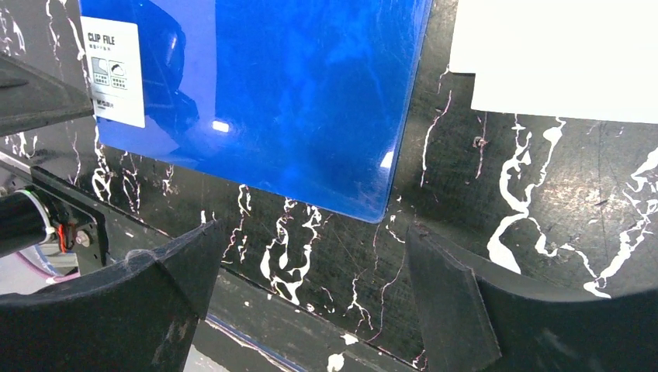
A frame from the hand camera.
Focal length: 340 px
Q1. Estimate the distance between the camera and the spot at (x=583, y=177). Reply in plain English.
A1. About 0.157 m.

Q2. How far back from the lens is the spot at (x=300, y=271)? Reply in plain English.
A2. It's roughly 0.253 m from the lens.

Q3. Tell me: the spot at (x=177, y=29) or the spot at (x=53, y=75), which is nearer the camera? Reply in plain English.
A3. The spot at (x=177, y=29) is nearer the lens.

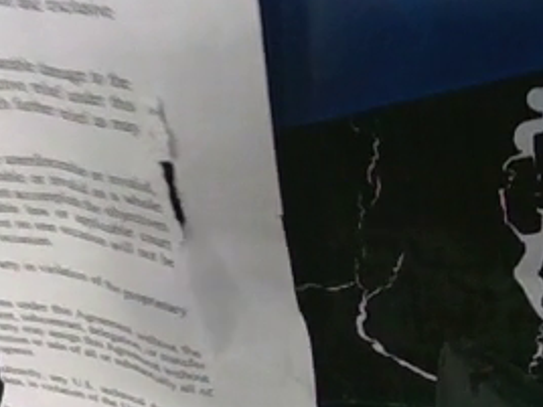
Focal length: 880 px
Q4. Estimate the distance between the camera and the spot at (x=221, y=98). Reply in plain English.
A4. About 0.155 m.

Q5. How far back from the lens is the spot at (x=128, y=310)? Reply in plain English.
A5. It's roughly 0.195 m from the lens.

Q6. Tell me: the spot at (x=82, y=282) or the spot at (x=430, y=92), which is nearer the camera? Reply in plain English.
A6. The spot at (x=430, y=92) is nearer the lens.

